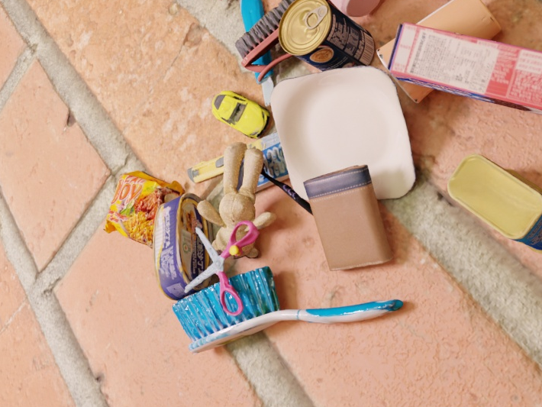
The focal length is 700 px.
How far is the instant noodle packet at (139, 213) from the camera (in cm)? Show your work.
Opposite edges: (154, 177), (134, 240)
Actual size across the view ≈ 10.2 cm
Apparent size = √((154 − 134)² + (240 − 177)²) = 66 px
Distance = focal length × actual size ÷ apparent size = 700 × 10.2 ÷ 66 = 108.2 cm
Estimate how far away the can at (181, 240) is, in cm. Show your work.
Opposite edges: (180, 195), (183, 298)
Actual size across the view ≈ 14.2 cm
Apparent size = √((183 − 180)² + (298 − 195)²) = 103 px
Distance = focal length × actual size ÷ apparent size = 700 × 14.2 ÷ 103 = 96.5 cm
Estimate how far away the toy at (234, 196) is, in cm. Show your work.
Opposite edges: (238, 142), (237, 257)
Actual size across the view ≈ 14.9 cm
Apparent size = √((238 − 237)² + (257 − 142)²) = 115 px
Distance = focal length × actual size ÷ apparent size = 700 × 14.9 ÷ 115 = 90.7 cm
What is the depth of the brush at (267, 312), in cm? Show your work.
Opposite edges: (190, 342), (404, 302)
Actual size across the view ≈ 26.9 cm
Apparent size = √((404 − 190)² + (342 − 302)²) = 218 px
Distance = focal length × actual size ÷ apparent size = 700 × 26.9 ÷ 218 = 86.4 cm
